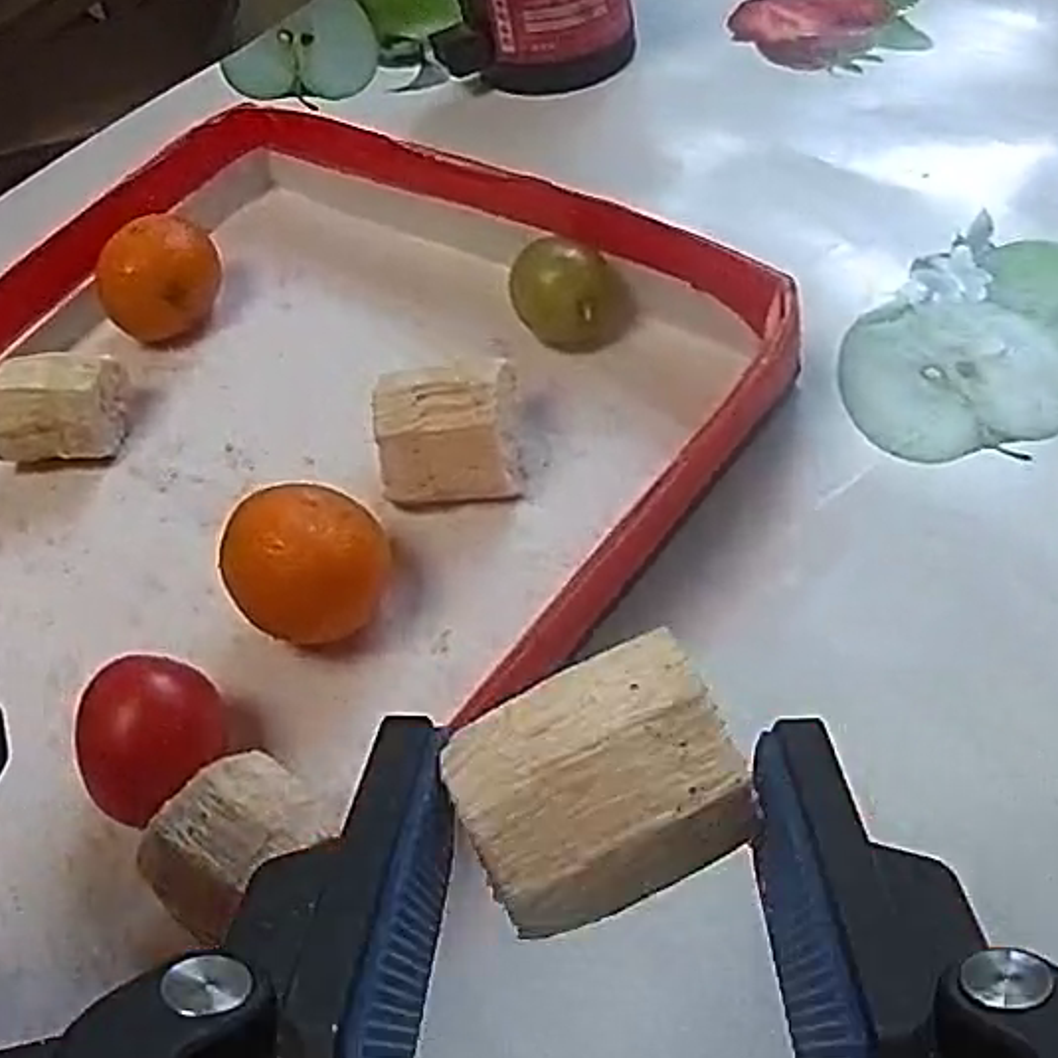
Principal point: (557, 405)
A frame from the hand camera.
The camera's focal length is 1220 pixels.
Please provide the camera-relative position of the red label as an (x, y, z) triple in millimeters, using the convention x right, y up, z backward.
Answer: (-16, 138, -375)
